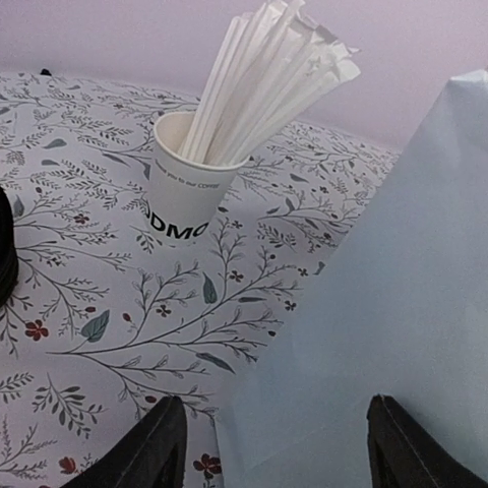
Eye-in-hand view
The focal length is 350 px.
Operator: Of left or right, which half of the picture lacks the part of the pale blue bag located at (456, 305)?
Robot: left
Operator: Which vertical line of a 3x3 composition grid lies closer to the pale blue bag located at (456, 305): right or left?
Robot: right
